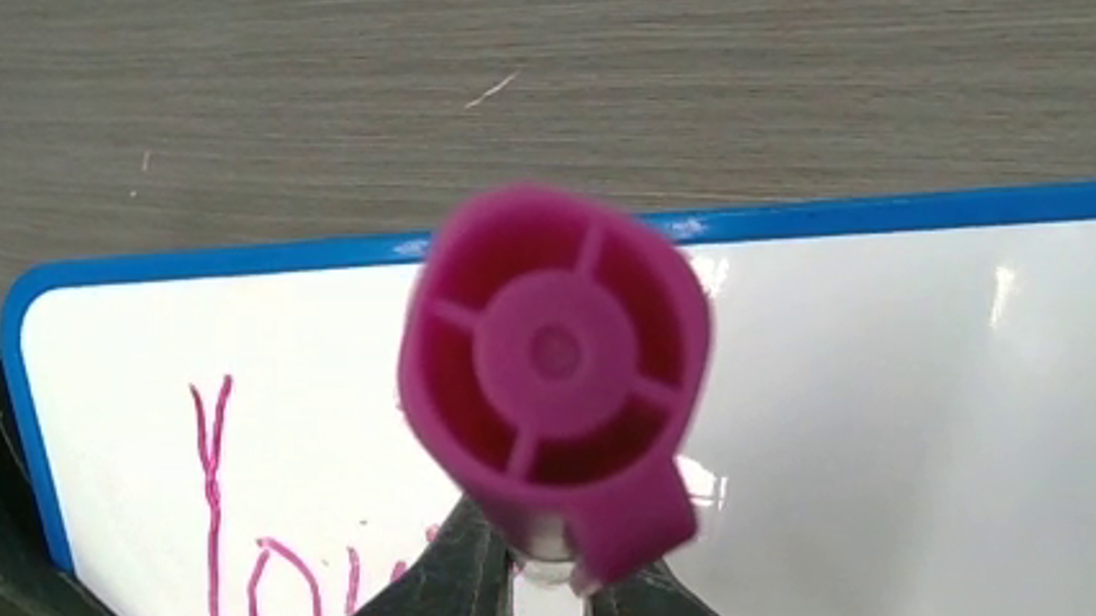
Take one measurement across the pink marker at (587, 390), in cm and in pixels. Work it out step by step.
Physical size ≈ 1.8 cm
Edge pixels: (398, 375), (698, 399)
Size in the image = √((698 - 398)² + (399 - 375)²) = 301 px
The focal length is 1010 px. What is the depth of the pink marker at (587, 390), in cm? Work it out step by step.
Depth = focal length · physical size / size in the image = 1010 · 1.8 / 301 = 6.0 cm
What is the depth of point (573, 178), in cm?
37.0
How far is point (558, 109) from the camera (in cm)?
38.2
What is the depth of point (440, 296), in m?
0.061
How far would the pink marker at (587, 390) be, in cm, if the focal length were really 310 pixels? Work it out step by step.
Depth = focal length · physical size / size in the image = 310 · 1.8 / 301 = 1.9 cm
